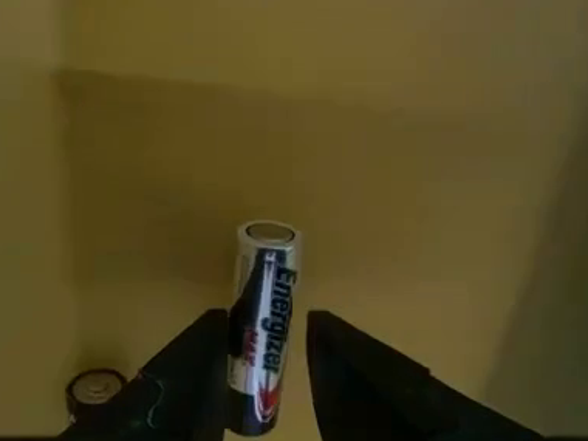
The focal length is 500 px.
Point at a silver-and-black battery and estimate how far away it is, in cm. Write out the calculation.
Pixel: (265, 274)
Opposite edges: (247, 436), (272, 222)
Apparent size = √((272 − 247)² + (436 − 222)²) = 215 px
Actual size ≈ 4.3 cm
Distance from the camera = focal length × actual size ÷ apparent size = 500 × 4.3 ÷ 215 = 10.0 cm
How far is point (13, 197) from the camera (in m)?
0.10
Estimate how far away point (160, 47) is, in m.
0.09
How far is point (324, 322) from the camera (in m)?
0.10
